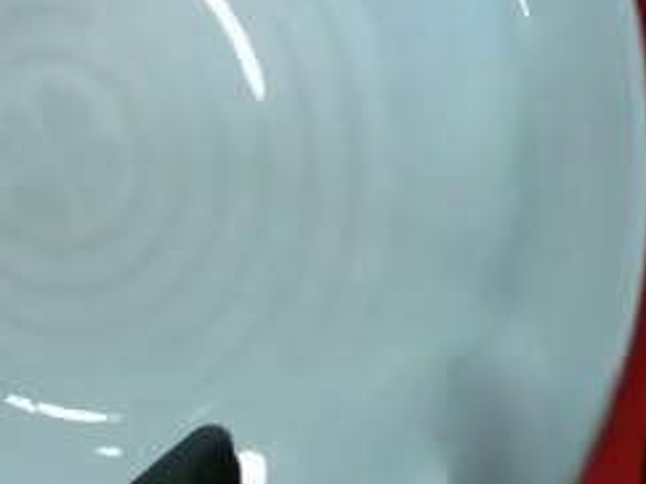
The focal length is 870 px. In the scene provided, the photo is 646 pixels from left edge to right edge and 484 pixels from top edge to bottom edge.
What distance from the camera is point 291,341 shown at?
14.1 cm

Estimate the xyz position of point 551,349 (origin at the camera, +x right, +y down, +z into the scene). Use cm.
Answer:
(3.2, 1.5, 11.9)

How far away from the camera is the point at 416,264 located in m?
0.131

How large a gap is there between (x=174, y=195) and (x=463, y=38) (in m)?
0.054

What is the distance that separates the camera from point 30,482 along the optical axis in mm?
163

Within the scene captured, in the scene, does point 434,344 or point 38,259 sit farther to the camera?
point 38,259

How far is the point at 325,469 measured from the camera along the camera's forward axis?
14.3 centimetres

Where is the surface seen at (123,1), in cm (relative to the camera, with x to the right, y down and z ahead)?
(-3.2, -3.9, 14.2)

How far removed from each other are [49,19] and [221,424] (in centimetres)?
7.3

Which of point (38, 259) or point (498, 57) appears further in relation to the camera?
point (38, 259)

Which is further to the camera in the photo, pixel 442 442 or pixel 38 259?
pixel 38 259

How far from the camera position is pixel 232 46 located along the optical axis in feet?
0.447

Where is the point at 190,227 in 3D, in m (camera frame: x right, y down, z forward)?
(-0.021, -0.003, 0.144)

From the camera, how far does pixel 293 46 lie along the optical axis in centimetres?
13.2

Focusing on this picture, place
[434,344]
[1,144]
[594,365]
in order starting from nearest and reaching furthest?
[594,365] → [434,344] → [1,144]

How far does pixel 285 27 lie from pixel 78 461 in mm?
83

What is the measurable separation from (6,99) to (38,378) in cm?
4.8

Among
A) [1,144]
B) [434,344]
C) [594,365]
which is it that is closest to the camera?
[594,365]

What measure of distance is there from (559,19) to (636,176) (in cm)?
2.2

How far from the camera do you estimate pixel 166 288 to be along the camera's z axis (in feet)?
0.485

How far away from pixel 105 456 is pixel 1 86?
0.065 meters

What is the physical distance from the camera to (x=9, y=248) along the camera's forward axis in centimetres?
15.7

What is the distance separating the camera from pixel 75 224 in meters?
0.152
